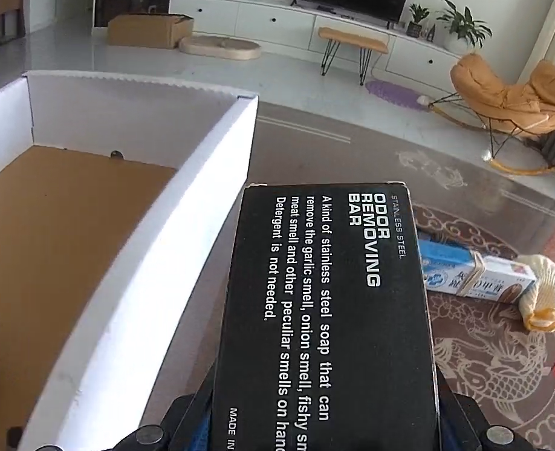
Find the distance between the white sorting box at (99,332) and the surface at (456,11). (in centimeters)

297.7 centimeters.

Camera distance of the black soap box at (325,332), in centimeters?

10.5 centimeters.

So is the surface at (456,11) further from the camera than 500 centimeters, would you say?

No.

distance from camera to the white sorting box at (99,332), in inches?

5.8 inches.

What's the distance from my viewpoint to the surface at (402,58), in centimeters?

246.2 centimeters.

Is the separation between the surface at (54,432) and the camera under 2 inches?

No.

